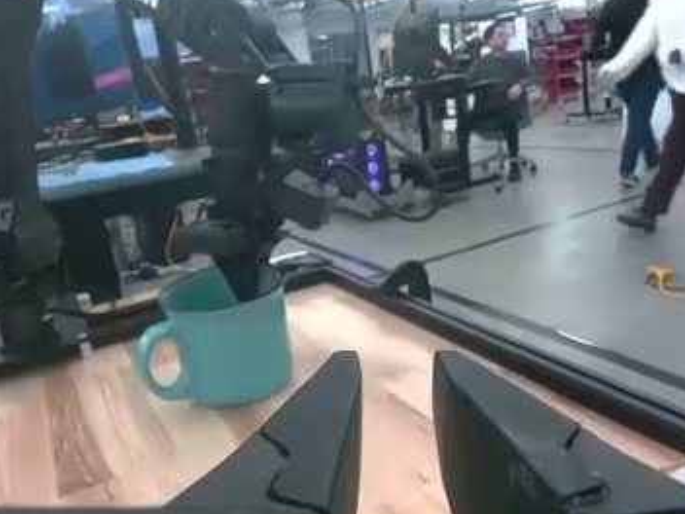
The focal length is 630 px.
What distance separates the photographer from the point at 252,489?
6.3cm

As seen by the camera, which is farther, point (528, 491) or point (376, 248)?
point (376, 248)

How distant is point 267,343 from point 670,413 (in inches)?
12.14

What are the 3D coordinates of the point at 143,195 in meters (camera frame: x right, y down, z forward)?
(-0.346, -0.106, 1.094)

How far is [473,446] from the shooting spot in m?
0.089

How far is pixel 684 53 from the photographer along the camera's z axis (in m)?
3.081

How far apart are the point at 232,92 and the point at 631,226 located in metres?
3.814

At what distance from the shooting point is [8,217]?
64.4 cm

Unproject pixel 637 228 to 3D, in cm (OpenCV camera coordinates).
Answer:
(176.8, -16.8, 380.9)

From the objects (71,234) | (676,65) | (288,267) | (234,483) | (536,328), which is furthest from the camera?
(676,65)

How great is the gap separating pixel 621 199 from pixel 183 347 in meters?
4.452

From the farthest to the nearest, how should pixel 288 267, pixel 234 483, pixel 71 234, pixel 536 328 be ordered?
1. pixel 536 328
2. pixel 71 234
3. pixel 288 267
4. pixel 234 483

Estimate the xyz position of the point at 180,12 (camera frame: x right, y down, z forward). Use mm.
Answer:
(-133, -200, 517)

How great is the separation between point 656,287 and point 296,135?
9.420 feet

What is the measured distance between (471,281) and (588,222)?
1.159 m

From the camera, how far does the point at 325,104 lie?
503 millimetres

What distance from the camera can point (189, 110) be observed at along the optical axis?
1631 mm

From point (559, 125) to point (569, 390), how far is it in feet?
21.511

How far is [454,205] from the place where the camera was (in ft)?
16.424

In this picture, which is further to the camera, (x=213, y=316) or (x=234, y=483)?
(x=213, y=316)

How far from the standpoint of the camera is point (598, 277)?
3.161m

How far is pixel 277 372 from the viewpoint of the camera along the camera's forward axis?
553mm

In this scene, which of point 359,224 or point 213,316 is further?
point 359,224
